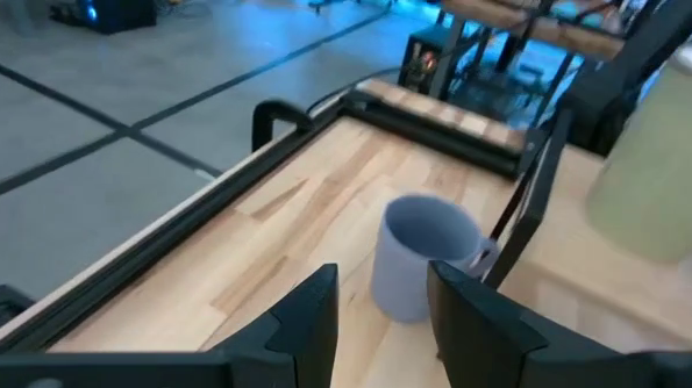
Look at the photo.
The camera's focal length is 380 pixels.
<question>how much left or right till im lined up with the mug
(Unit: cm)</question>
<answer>7.0 cm right</answer>
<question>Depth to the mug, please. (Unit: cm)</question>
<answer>About 36.9 cm</answer>
